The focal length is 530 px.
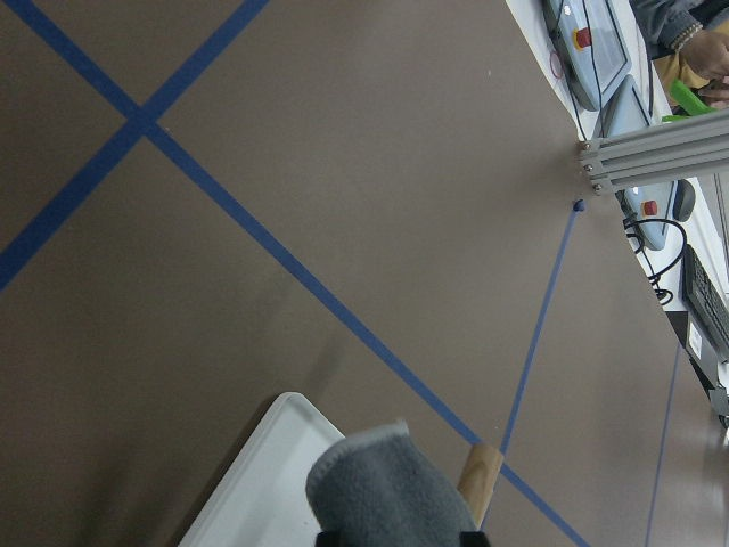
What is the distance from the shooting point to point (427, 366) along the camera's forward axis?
42.2 centimetres

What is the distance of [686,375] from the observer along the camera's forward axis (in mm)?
900

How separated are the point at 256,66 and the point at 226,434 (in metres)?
0.221

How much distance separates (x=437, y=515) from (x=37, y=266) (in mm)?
200

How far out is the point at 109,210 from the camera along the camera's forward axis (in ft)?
0.855

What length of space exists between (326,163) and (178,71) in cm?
11.1

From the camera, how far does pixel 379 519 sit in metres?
0.175

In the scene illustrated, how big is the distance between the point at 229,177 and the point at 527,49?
41.9 cm

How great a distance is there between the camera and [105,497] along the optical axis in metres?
0.250

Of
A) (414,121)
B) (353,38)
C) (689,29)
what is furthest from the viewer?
(689,29)

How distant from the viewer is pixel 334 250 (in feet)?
1.189

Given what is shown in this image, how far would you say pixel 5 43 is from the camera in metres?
0.234

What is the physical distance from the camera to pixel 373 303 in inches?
15.17

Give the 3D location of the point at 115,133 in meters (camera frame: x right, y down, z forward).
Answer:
(-0.125, -0.071, 0.265)

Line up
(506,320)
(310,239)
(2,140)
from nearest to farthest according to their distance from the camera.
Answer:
1. (2,140)
2. (310,239)
3. (506,320)

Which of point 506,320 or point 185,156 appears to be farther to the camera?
point 506,320

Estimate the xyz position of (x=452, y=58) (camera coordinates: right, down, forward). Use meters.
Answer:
(0.079, -0.197, 0.479)

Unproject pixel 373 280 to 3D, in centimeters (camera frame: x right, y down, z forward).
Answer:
(0.6, 0.3, 38.7)

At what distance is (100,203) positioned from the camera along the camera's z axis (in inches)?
10.15

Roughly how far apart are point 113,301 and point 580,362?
52.4cm

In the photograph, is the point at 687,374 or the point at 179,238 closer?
the point at 179,238

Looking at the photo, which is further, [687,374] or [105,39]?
[687,374]

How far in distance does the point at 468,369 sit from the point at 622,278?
0.382 m
